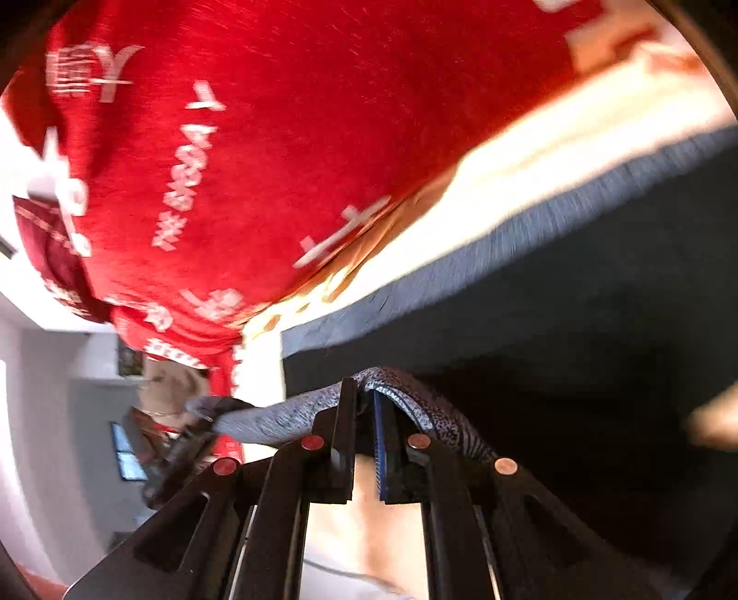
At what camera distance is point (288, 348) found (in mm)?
490

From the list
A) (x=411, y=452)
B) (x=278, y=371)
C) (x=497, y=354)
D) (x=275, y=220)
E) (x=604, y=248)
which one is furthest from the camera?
(x=278, y=371)

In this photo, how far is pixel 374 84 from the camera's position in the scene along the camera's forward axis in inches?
6.13

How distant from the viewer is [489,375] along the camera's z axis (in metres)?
0.19

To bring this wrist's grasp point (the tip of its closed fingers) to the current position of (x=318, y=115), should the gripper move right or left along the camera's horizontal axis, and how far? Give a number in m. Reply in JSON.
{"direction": "left", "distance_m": 0.036}

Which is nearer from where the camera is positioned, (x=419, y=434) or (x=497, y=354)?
(x=419, y=434)

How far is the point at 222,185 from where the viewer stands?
25.2 cm

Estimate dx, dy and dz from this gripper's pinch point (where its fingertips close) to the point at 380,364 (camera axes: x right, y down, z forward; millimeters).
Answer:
(18, 19, 171)

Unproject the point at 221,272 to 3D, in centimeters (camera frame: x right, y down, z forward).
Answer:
(-21.6, -6.2, 39.7)

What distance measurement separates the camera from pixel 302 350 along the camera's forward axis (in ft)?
1.48

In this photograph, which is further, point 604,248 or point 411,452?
point 604,248

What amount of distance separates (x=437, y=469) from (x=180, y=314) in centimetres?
68.5

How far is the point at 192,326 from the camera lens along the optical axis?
65.1 cm

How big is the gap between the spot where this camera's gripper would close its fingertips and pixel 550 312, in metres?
0.13

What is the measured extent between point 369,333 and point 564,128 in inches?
11.41

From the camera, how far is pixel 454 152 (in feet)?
0.69

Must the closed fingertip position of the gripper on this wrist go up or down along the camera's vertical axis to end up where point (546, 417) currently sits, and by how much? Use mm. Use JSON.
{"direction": "down", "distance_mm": 33}

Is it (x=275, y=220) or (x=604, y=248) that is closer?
(x=604, y=248)

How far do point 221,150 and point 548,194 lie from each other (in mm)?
282

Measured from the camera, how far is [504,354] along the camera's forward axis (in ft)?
0.61

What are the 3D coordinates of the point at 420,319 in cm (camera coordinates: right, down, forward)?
(5.4, 0.6, 26.3)

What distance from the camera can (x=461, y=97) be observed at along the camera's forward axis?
6.30 inches

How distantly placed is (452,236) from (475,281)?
0.05 metres

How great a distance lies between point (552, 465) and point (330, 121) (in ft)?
0.98

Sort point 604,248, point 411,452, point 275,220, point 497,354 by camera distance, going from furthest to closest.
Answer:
point 275,220 > point 497,354 > point 604,248 > point 411,452

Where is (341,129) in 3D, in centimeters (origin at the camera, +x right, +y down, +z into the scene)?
(-1.7, -14.6, 19.5)

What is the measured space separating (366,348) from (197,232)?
264 millimetres
